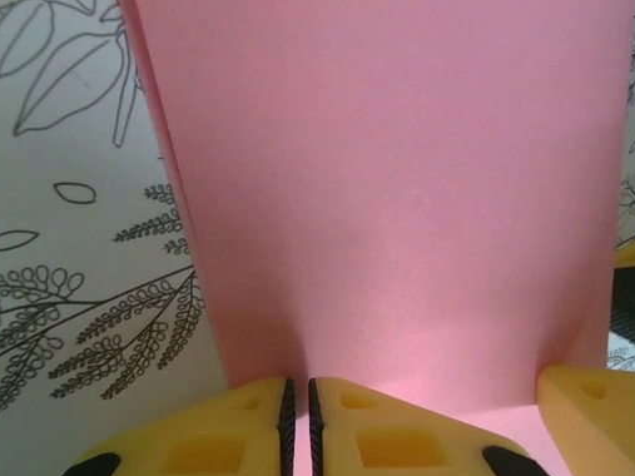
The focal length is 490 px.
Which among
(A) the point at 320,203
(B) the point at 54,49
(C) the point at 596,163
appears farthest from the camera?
(C) the point at 596,163

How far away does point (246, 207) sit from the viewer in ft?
0.26

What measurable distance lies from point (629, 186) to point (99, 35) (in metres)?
0.14

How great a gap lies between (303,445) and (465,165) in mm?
63

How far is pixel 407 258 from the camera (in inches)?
3.69

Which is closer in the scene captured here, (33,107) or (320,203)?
(33,107)

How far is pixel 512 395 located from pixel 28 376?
0.10 metres

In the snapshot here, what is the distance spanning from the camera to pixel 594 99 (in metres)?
0.10

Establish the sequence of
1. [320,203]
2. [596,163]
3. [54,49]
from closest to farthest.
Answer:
[54,49] → [320,203] → [596,163]

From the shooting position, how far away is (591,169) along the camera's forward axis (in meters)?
0.10

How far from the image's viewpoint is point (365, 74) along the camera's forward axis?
0.08 m

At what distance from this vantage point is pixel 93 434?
0.08m

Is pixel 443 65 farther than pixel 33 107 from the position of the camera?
Yes

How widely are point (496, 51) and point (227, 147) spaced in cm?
5.2

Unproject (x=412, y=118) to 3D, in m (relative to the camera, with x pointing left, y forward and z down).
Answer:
(-0.017, 0.086, -0.021)

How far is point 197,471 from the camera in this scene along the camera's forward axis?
0.231 ft

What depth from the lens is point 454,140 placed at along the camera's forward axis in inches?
3.55

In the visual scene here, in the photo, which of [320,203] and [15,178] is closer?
[15,178]

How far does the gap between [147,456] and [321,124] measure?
54 mm

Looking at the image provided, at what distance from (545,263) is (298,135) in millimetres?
63

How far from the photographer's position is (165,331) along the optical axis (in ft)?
0.26

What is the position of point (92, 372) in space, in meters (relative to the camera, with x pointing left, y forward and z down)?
(0.035, 0.074, 0.021)

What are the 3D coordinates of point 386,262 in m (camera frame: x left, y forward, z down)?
(-0.013, 0.092, 0.004)
